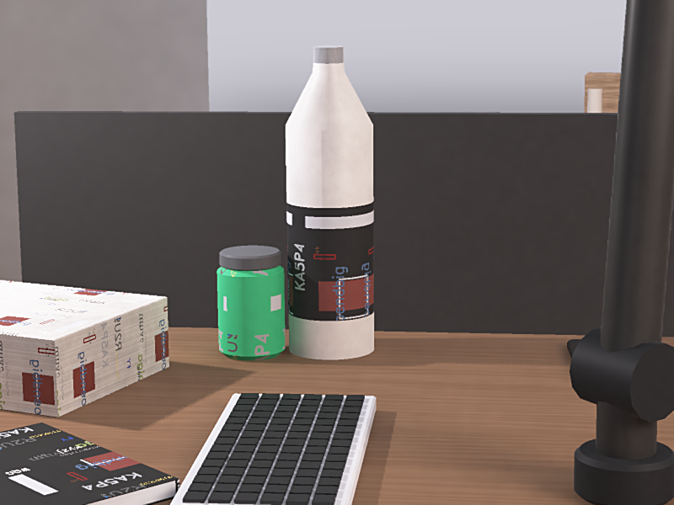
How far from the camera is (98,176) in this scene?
6.940 ft

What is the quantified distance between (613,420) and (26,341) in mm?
542

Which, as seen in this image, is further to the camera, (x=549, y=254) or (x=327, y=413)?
(x=549, y=254)

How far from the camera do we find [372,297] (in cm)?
167.1

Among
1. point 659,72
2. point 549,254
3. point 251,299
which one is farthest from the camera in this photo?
point 549,254

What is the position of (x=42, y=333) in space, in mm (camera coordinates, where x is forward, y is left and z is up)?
(1467, 264, -73)

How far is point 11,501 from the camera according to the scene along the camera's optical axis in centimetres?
120.0

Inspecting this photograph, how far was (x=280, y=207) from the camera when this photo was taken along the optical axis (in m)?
2.094

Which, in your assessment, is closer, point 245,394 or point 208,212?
point 245,394

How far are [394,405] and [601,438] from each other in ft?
0.980

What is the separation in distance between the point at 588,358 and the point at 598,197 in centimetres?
84.3

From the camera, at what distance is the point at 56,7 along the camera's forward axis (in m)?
5.423

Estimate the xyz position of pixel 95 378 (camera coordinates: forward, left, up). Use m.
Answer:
(1.508, 0.222, -0.116)

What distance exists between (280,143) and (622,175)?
3.056 feet

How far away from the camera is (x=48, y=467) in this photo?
1276 millimetres

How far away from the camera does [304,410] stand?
1416mm

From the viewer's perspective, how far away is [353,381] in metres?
1.568

